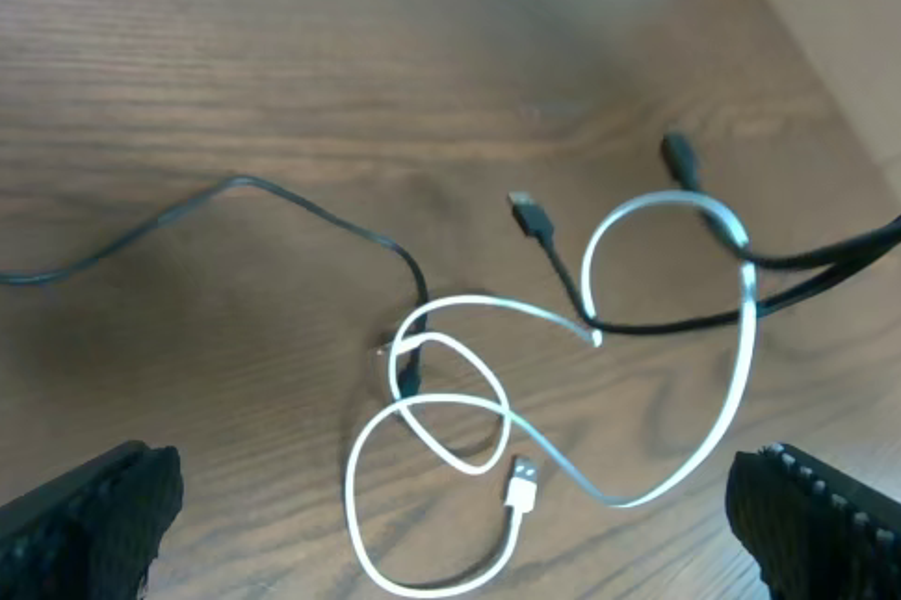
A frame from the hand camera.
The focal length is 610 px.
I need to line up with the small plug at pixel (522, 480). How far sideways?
The left/right gap between the gripper fingers and the small plug at pixel (522, 480) measures 0.035 meters to the right.

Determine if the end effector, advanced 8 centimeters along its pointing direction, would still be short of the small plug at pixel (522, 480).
Yep

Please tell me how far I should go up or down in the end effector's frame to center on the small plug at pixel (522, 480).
In gripper coordinates, the vertical correction needed to align with the small plug at pixel (522, 480) is 0.175 meters down.

